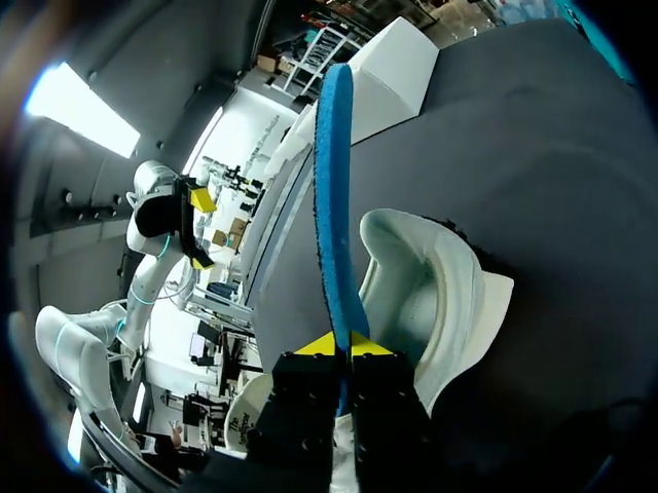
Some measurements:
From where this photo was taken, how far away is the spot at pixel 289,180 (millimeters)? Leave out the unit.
1197
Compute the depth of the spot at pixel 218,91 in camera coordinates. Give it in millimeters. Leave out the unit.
3148
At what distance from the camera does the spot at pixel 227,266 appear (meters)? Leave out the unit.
3.968
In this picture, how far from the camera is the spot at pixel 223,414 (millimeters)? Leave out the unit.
2624
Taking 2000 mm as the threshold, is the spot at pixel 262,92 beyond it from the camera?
yes
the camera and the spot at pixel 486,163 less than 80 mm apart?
no
